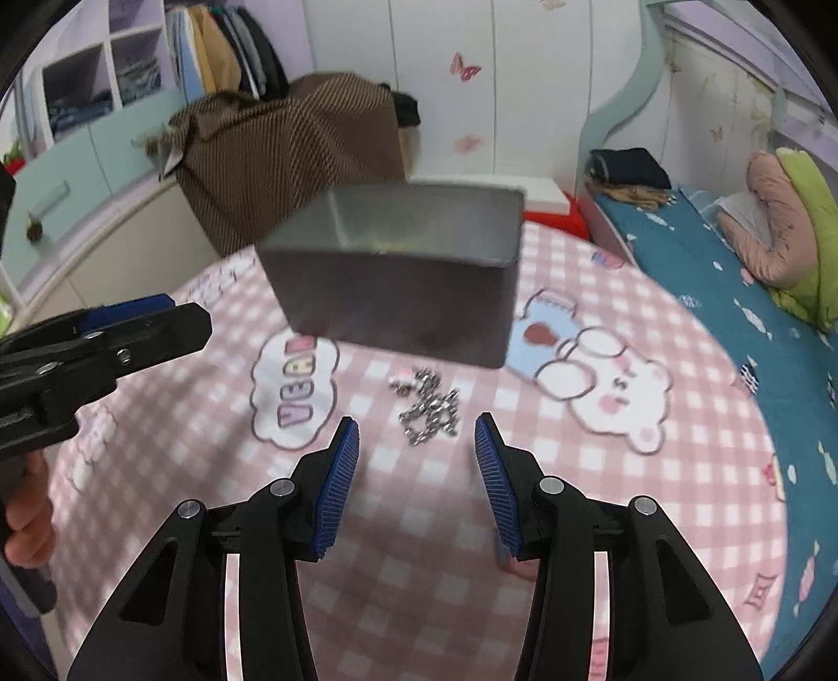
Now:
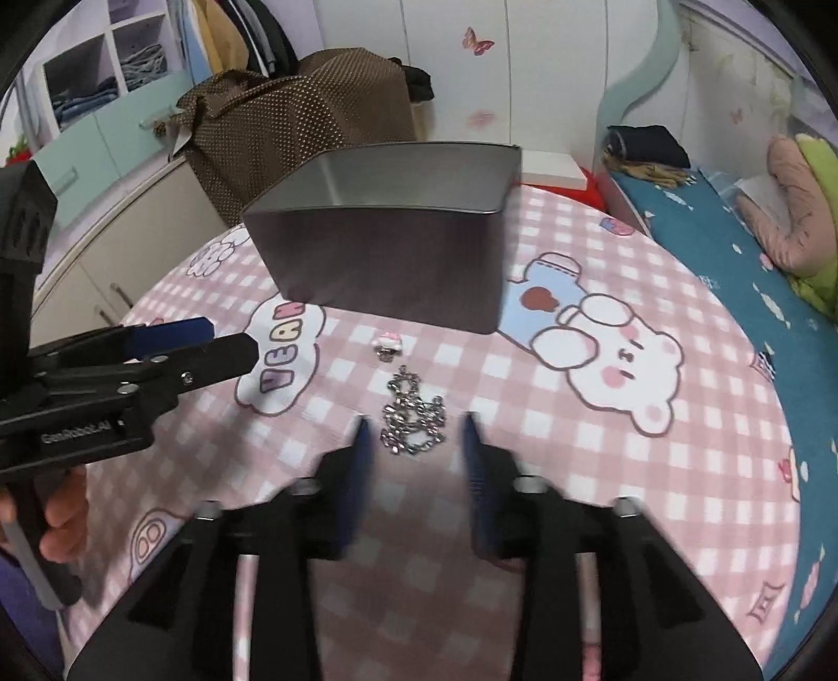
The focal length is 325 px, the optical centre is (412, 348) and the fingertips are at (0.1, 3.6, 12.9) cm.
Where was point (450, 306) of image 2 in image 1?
[461, 344]
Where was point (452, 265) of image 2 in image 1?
[463, 308]
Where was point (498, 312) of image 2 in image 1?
[505, 350]
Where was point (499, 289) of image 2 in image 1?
[507, 329]
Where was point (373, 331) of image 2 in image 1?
[388, 367]
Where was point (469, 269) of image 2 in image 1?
[480, 312]
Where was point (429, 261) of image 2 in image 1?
[441, 303]
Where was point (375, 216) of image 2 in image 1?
[388, 260]
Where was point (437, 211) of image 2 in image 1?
[448, 258]
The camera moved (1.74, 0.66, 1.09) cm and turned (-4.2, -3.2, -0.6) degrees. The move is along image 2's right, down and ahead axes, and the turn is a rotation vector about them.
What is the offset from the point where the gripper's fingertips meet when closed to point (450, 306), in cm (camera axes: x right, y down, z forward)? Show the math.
Match in image 1: (461, 344)
Lens distortion: small
With the camera's turn undone = (461, 344) rotated by (4.2, 3.2, 0.6) degrees = (480, 321)
Disparity in x = 480 - 450 = 30 px
Pixels from centre = 480 - 412 = 68 px
Depth = (focal length * move right - pixels from centre * move ahead) / disparity = (325 * 1.74 - 68 * 1.09) / 30 = (565.5 - 74.12) / 30 = 491.38 / 30 = 16.4 cm
Right of the camera = (x - centre x) * depth / focal length = (450 - 412) * 16.4 / 325 = 1.9 cm
Down from the camera = (y - centre y) * depth / focal length = (306 - 348) * 16.4 / 325 = -2.1 cm
From the fingertips = (right, down, depth) - fingertips = (1.9, -2.1, 16.4) - (0.1, 3.6, 12.9) = (1.8, -5.7, 3.5) cm
Between the fingers? no
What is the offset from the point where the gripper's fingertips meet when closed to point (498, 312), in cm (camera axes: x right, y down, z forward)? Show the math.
Match in image 1: (505, 350)
Lens distortion: small
With the camera's turn undone = (505, 350) rotated by (4.2, 3.2, 0.6) degrees = (525, 327)
Disparity in x = 525 - 498 = 27 px
Pixels from centre = 525 - 412 = 113 px
Depth = (focal length * move right - pixels from centre * move ahead) / disparity = (325 * 1.74 - 113 * 1.09) / 27 = (565.5 - 123.17) / 27 = 442.33 / 27 = 16.4 cm
Right of the camera ≈ 4.5 cm
Down from the camera ≈ -1.9 cm
From the fingertips = (right, down, depth) - fingertips = (4.5, -1.9, 16.4) - (0.1, 3.6, 12.9) = (4.4, -5.5, 3.5) cm
Between the fingers? no
